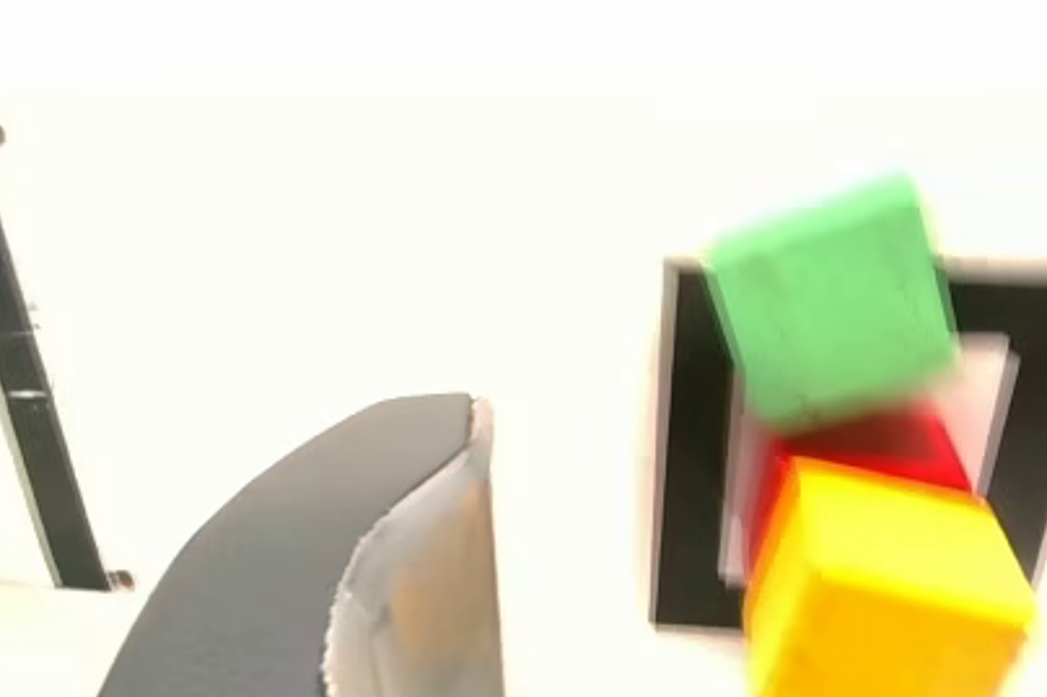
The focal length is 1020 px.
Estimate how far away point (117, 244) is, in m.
0.262
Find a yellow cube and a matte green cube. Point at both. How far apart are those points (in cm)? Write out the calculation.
Yellow cube: at (890, 607), depth ≈ 18.1 cm
Matte green cube: at (833, 309), depth ≈ 19.9 cm
Offset across the image ≈ 5.7 cm
Depth offset = 19.9 - 18.1 = 1.8 cm
Distance = √(offset across the image² + depth offset²) = √(5.7² + 1.8²) = 6.0 cm
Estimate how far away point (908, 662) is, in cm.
18.5
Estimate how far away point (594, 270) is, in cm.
24.1
